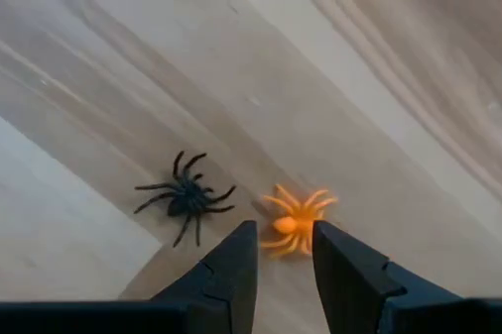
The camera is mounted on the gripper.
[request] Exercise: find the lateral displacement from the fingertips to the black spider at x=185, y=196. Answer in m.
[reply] 0.038 m to the left
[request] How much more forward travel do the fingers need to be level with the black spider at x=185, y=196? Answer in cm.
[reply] 1.3 cm
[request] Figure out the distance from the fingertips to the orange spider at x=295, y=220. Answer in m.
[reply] 0.013 m
